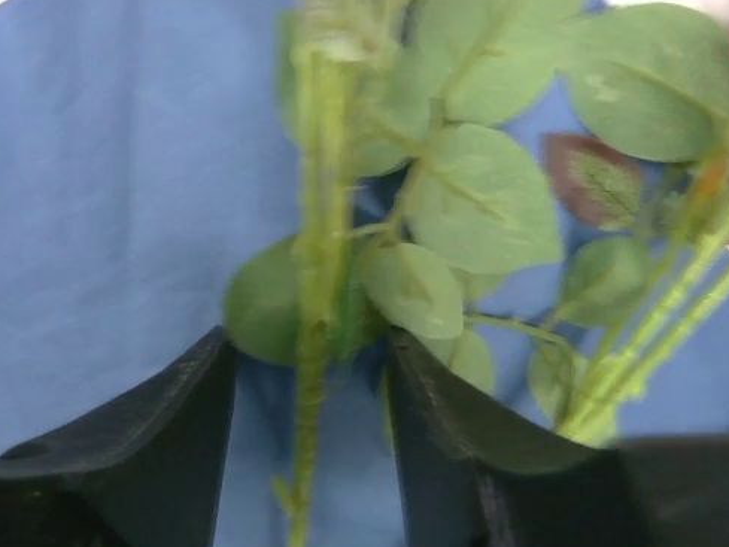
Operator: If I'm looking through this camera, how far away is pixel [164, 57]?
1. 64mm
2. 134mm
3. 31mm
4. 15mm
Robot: 2
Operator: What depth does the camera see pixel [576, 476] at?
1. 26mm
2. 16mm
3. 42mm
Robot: 3
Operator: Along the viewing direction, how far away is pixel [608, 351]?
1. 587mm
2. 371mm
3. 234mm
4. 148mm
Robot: 4
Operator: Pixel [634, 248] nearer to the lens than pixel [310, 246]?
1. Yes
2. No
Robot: 2
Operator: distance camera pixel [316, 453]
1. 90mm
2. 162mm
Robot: 2
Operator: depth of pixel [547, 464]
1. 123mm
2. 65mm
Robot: 2
